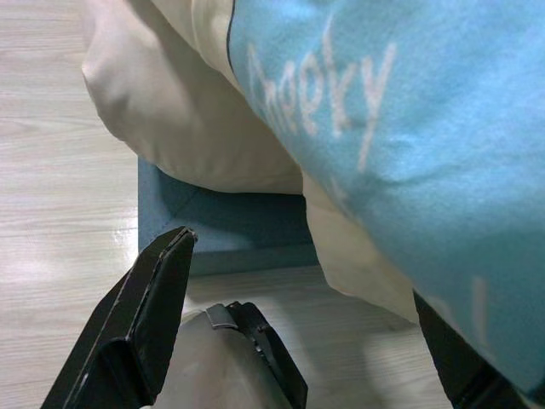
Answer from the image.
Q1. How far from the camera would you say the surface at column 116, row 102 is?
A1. about 7.6 inches

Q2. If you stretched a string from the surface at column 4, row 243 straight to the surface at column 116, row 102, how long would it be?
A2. about 19.0 inches

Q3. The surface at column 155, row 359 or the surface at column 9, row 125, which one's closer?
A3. the surface at column 155, row 359

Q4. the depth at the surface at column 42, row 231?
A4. about 21.2 inches

